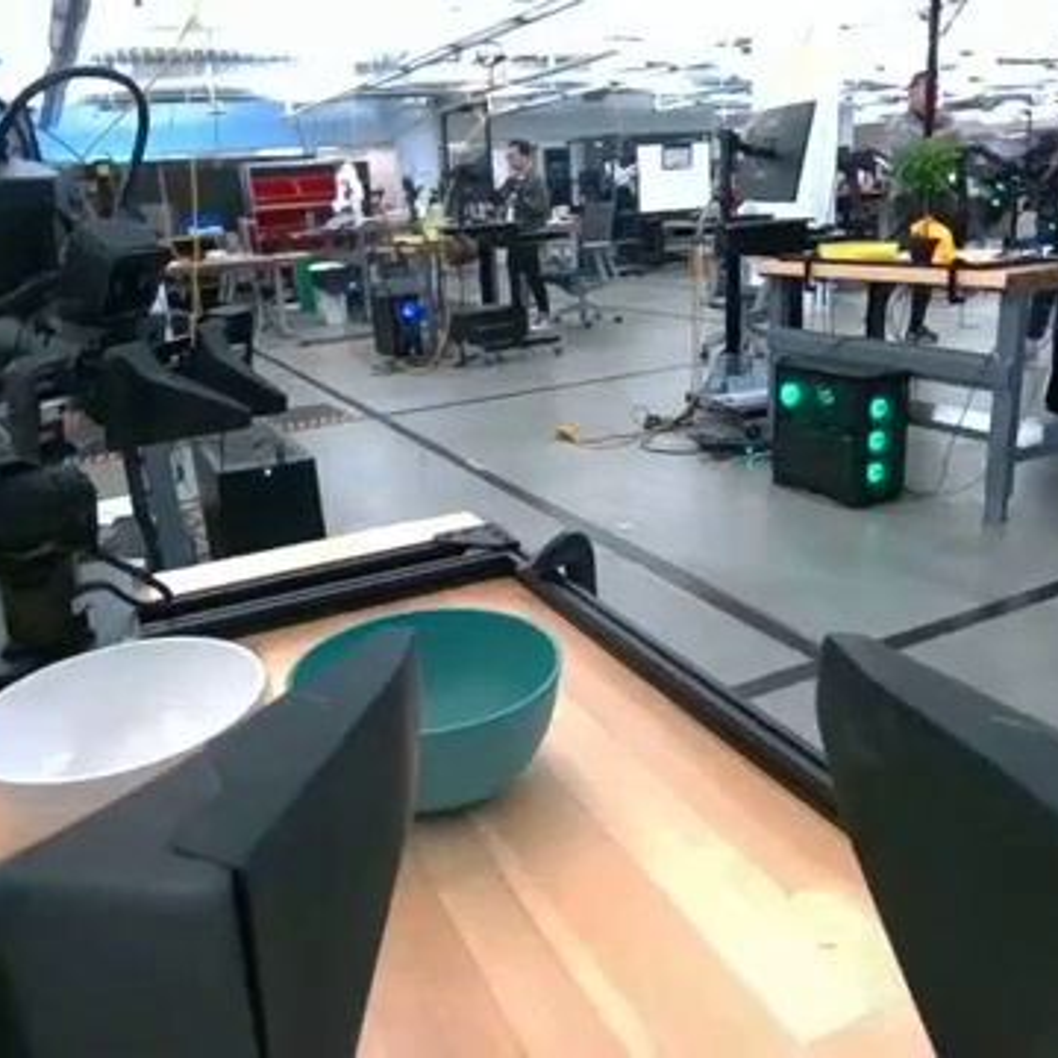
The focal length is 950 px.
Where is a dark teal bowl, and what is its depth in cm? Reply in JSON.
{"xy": [489, 650], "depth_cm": 58.4}
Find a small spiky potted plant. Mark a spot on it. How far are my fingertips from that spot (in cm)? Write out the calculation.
Where the fingertips would meet: pixel (621, 689), depth ≈ 10.9 cm
Small spiky potted plant: pixel (927, 163), depth ≈ 337.4 cm
Ahead = object depth - fingertip depth = 337.4 - 10.9 = 326.5 cm
Right of the fingertips ≈ 142.1 cm
Down from the fingertips ≈ -133.0 cm
Distance = sqrt(ahead^2 + right^2 + down^2) = sqrt(326.5^2 + 142.1^2 + (-133.0)^2) = 380.1 cm
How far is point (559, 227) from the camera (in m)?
5.822
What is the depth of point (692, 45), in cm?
537.2
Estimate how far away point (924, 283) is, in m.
3.319
